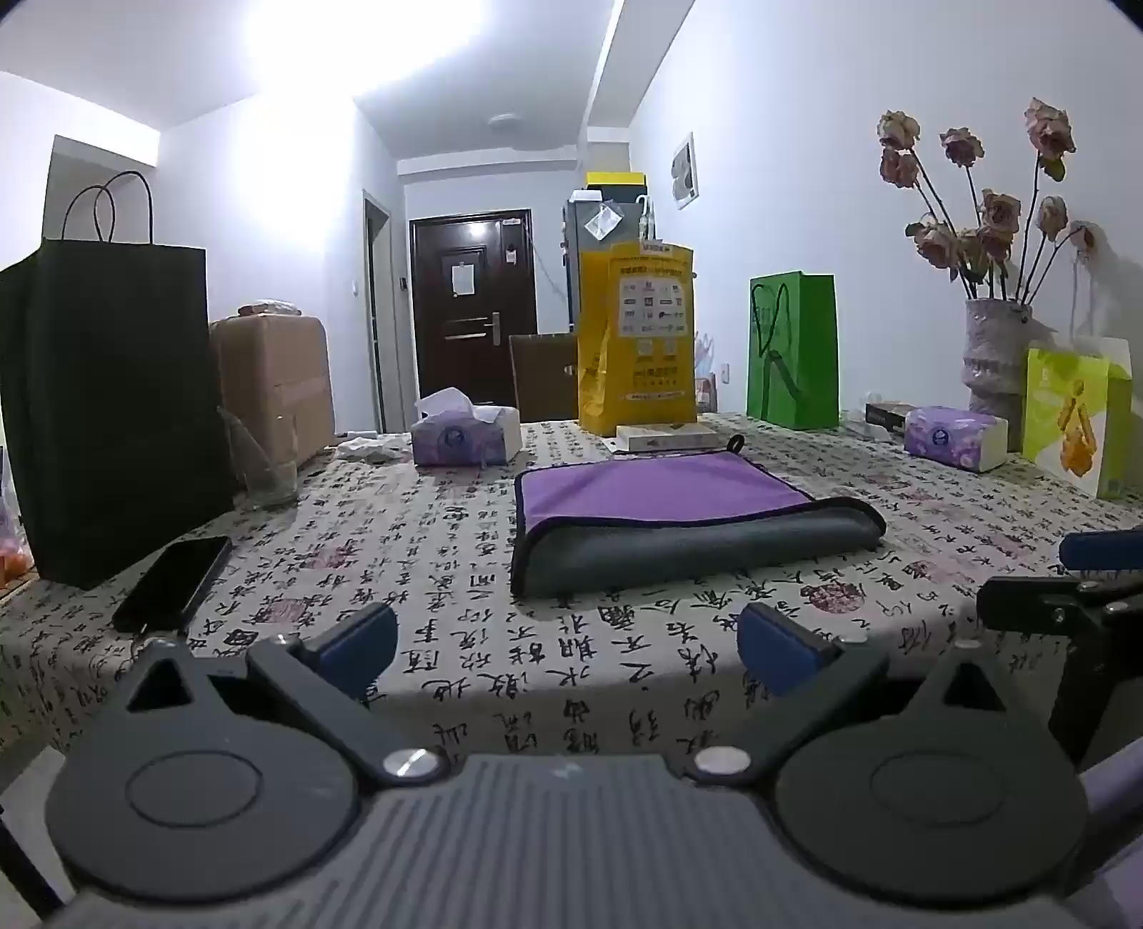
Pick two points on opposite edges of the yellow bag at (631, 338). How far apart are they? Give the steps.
Real size: about 19.5 cm
Edges: (577, 339), (693, 337)
Size in the image = sqrt((693 - 577)^2 + (339 - 337)^2) = 116 px
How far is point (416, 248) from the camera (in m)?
4.67
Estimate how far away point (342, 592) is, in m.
0.36
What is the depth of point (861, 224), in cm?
111.1
